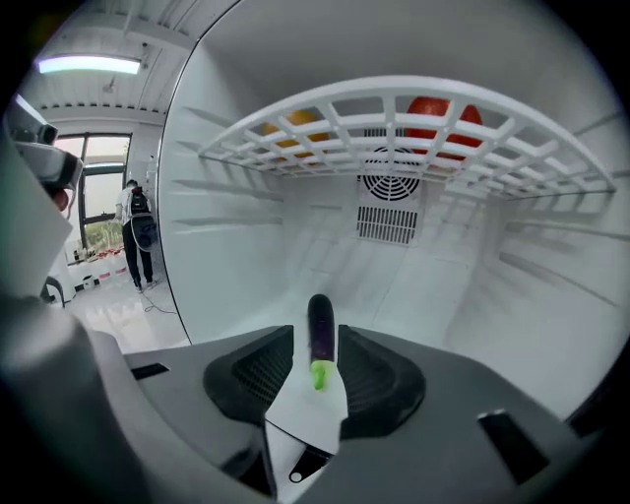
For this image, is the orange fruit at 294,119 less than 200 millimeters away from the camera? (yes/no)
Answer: Yes.
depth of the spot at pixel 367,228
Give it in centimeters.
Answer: Somewhere near 22 centimeters.
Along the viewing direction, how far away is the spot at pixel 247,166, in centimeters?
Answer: Approximately 18 centimeters.
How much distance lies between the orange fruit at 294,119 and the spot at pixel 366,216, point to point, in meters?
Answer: 0.16 meters
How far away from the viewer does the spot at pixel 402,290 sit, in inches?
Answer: Roughly 9 inches from the viewpoint.
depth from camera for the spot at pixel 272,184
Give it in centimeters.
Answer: Roughly 23 centimeters.
